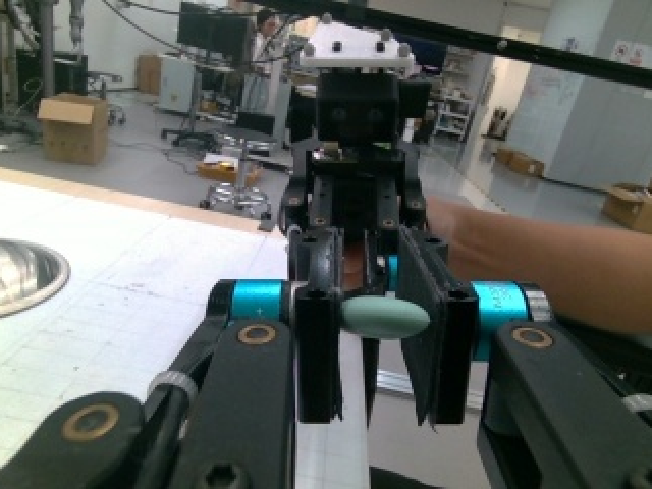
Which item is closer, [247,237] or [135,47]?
[247,237]

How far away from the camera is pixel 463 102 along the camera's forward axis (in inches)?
191.49

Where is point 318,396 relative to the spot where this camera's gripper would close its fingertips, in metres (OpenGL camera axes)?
(-0.010, -0.020, 0.034)

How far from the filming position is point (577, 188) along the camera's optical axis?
472.1 cm

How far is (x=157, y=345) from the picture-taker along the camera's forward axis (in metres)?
0.334

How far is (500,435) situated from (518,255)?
0.289 metres

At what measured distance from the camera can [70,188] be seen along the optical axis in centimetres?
63.3

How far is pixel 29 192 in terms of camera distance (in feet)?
1.812

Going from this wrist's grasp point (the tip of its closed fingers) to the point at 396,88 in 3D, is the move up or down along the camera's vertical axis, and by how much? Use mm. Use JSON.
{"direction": "up", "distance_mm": 84}

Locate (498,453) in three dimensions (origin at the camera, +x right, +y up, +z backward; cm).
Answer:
(2.8, -3.4, -7.1)

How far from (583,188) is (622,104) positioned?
2.840 ft

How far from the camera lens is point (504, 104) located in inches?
190.57

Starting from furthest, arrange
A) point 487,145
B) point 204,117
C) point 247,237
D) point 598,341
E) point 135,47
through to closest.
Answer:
point 487,145 > point 135,47 > point 204,117 > point 247,237 > point 598,341

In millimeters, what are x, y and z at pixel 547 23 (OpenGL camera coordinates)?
(2238, 2239, -4452)

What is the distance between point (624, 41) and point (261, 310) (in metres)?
5.375

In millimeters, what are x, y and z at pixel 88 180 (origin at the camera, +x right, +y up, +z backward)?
(-1353, 366, -2503)

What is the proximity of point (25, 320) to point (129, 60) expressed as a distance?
4.504 meters

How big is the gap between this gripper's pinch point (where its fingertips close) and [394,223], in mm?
92

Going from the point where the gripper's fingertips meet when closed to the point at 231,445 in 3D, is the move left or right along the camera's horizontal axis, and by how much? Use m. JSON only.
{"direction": "left", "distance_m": 0.020}

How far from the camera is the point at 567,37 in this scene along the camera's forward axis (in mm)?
4342

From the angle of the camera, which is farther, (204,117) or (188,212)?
(204,117)

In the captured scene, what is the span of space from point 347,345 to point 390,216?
0.207m

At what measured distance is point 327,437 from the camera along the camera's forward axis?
0.936 ft

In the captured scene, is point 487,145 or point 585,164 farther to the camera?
point 487,145

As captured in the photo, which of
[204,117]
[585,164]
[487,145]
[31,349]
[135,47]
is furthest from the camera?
[487,145]

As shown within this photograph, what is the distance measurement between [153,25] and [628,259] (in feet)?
14.149

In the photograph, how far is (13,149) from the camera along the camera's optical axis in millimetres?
2722
